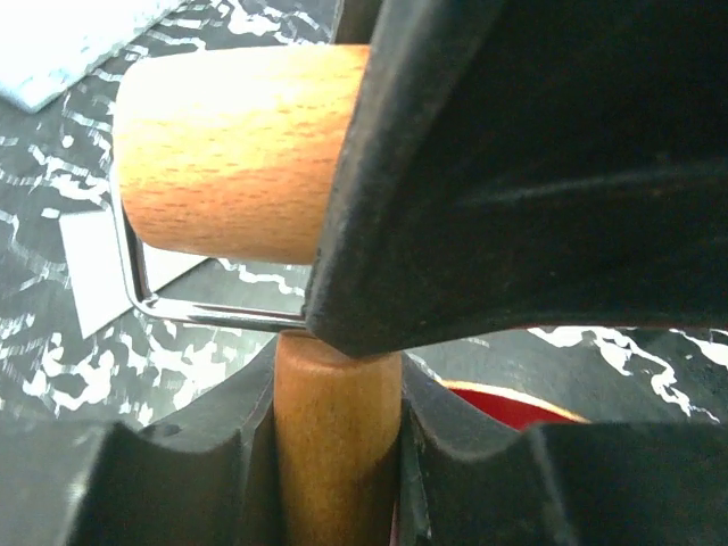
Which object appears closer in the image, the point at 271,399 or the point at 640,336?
the point at 271,399

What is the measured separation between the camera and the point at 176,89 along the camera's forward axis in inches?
2.28

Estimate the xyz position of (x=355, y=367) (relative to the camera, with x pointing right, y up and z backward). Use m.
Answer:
(-0.001, -0.015, -0.078)

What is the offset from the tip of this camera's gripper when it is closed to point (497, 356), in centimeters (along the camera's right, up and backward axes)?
(8.2, -2.7, -12.3)

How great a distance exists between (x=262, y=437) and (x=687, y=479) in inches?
2.38

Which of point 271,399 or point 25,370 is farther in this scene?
point 25,370

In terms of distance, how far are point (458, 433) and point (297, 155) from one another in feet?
0.15

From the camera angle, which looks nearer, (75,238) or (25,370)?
(25,370)

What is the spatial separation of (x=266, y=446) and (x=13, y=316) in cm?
24.4

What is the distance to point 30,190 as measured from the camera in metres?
0.30

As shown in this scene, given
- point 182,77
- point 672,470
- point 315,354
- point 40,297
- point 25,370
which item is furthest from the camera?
point 40,297

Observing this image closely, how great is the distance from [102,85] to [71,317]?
18.6 cm

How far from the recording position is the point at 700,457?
0.03 metres

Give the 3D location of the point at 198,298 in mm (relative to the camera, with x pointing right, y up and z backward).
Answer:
(-93, -14, -271)

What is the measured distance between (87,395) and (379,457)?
0.695 feet

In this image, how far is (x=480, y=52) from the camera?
1.28 inches

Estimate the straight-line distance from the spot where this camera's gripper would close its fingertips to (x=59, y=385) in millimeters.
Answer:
175

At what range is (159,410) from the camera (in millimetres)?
239

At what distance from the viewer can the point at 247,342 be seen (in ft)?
0.86

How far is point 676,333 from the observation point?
29.1cm

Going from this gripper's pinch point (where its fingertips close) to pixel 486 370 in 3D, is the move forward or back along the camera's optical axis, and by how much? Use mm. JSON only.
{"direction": "forward", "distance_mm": 119}

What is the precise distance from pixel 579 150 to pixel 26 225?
0.33 metres

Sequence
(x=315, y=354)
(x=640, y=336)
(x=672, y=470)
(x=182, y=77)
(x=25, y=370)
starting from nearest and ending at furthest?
1. (x=672, y=470)
2. (x=182, y=77)
3. (x=315, y=354)
4. (x=25, y=370)
5. (x=640, y=336)

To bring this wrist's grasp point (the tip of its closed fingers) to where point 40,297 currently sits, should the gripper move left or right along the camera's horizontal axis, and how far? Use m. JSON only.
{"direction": "left", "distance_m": 0.170}

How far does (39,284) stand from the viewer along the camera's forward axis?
266 mm

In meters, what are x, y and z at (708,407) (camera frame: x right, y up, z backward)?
(0.186, -0.073, -0.271)

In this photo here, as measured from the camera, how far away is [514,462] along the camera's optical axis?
0.04m
